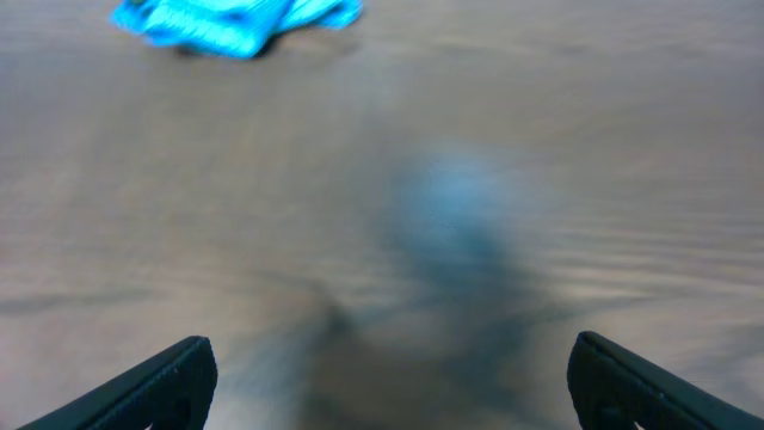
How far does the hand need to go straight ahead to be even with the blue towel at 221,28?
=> 0.21 meters
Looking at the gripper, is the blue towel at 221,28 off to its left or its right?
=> left
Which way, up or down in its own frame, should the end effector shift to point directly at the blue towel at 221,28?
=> up
